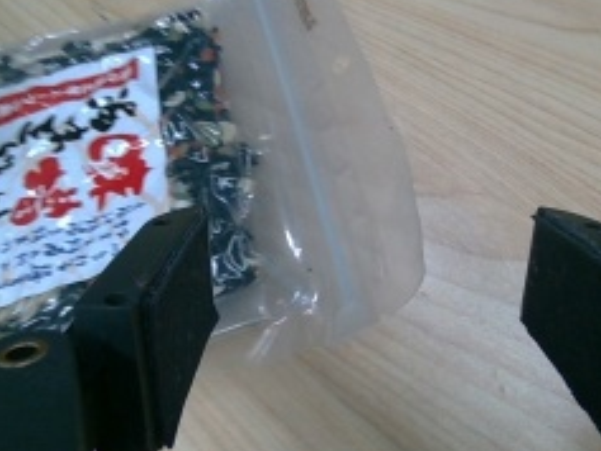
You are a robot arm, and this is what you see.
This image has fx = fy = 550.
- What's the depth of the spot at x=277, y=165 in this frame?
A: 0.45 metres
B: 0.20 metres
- B
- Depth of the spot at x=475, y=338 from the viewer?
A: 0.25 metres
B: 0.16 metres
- B
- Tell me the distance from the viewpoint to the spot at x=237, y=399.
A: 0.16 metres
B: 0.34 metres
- A
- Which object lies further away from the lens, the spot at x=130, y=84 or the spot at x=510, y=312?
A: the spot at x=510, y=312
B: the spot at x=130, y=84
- B
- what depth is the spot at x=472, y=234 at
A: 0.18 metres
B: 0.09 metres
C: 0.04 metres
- A
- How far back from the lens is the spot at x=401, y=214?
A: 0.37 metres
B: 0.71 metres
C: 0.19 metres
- C
